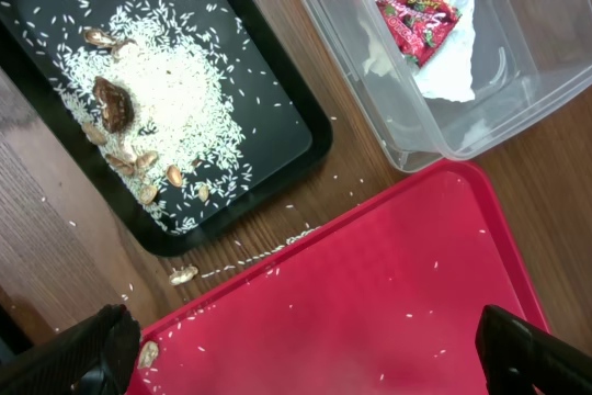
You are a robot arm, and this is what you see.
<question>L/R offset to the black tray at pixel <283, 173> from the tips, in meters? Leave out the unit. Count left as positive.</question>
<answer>+0.023</answer>
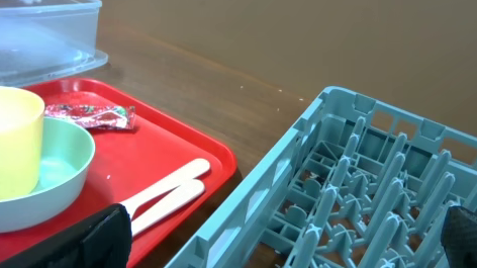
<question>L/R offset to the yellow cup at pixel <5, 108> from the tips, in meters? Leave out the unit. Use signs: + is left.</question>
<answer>+0.243</answer>
